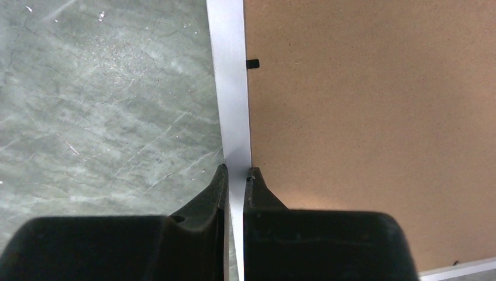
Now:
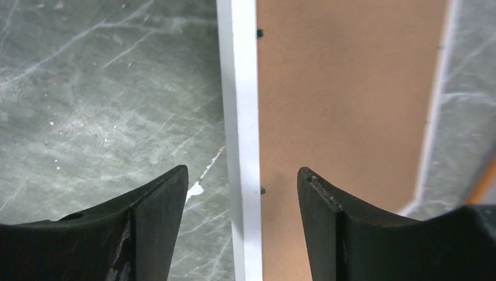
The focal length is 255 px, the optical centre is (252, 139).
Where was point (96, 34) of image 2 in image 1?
out of view
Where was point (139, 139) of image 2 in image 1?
[127, 149]
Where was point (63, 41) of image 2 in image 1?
out of view
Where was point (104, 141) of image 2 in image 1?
[70, 148]
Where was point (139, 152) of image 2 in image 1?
[128, 167]
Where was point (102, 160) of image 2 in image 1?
[69, 175]
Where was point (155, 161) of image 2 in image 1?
[154, 181]
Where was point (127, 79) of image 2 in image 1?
[99, 46]
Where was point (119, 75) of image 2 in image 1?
[82, 36]
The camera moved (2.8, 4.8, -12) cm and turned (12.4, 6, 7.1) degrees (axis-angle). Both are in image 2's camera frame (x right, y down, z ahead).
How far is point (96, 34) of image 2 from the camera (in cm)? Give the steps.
In image 1: out of view, so can't triangulate
Depth by eye: about 22.4 cm
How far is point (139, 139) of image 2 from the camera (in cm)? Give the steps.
In image 1: (127, 149)
Lens distortion: small
Corrected for the turn = (127, 149) rotated by (-12.4, -6, -7.1) degrees = (92, 227)
Shift in y = 227 - 139 = 88 px
Pixels from centre = 227 - 139 = 88 px
Depth = (focal length * move down - pixels from centre * move ahead) / shift = (255 * 4.8 - 88 * (-12)) / 88 = (1224 - (-1056)) / 88 = 2280 / 88 = 25.9 cm
